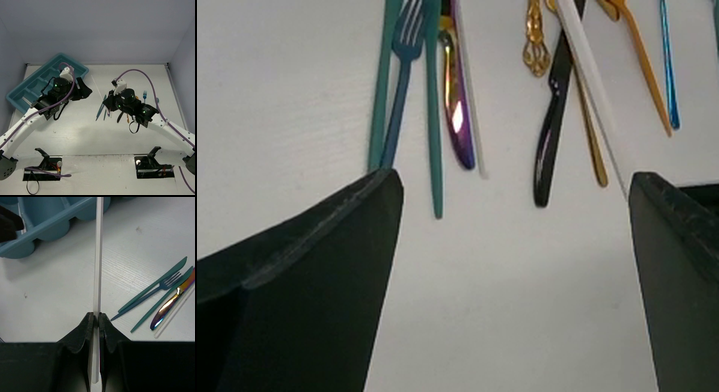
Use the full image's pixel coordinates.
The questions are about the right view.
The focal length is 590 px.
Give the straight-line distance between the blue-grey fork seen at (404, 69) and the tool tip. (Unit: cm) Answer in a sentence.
Measured from the fingertips, the blue-grey fork seen at (404, 69) is 28.2cm away.
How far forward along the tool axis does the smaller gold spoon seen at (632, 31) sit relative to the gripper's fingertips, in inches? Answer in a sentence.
Counting only the direction the gripper points, the smaller gold spoon seen at (632, 31) is ahead of the jaw tips by 12.9in.
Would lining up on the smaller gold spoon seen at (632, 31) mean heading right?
Yes
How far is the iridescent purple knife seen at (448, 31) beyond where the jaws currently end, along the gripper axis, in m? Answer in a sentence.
Ignoring sideways offset, the iridescent purple knife seen at (448, 31) is ahead of the fingertips along the gripper's pointing direction by 0.244m.
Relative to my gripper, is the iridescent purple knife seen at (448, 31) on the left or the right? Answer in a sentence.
To reach the iridescent purple knife seen at (448, 31), the hand has to go left.
